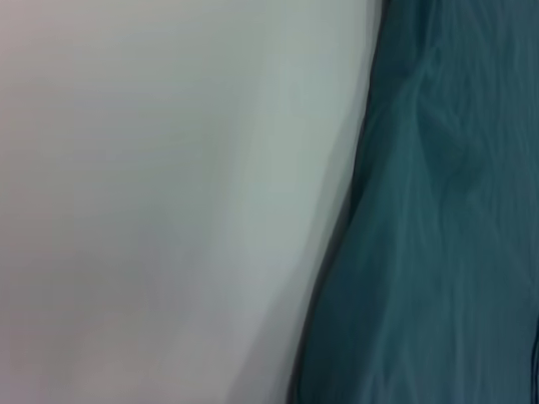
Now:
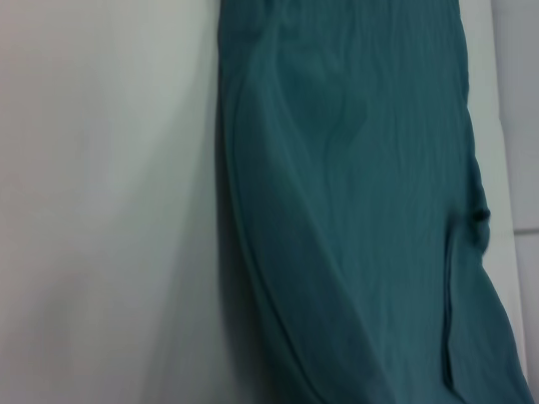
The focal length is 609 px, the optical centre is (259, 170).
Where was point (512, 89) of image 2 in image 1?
out of view
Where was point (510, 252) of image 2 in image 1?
out of view
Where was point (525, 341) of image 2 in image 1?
out of view
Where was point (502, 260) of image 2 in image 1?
out of view
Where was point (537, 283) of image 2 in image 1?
out of view
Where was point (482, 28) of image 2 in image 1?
out of view
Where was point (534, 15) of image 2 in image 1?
out of view
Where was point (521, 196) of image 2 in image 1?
out of view
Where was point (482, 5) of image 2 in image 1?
out of view
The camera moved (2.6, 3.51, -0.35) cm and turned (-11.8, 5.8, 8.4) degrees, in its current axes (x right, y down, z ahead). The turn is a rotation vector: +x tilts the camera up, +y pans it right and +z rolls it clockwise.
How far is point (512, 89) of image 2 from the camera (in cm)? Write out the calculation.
Match in image 1: out of view, so can't triangulate
Estimated depth ≈ 97.9 cm
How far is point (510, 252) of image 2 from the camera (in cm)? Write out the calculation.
Match in image 1: out of view, so can't triangulate
Estimated depth ≈ 87.1 cm
